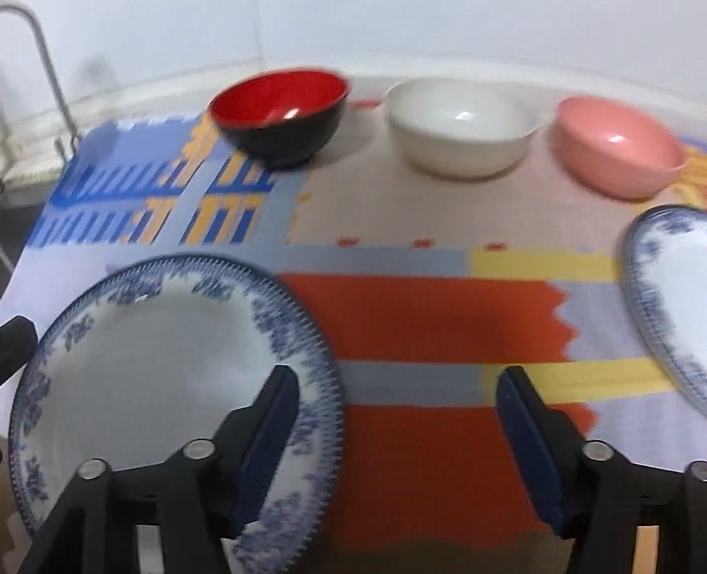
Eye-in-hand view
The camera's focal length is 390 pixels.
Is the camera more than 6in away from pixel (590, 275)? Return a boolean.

True

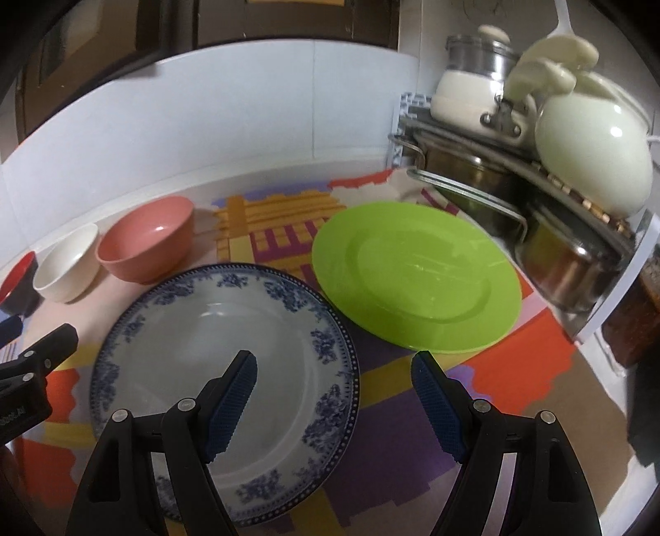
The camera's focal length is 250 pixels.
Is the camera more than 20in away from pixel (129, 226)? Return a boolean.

False

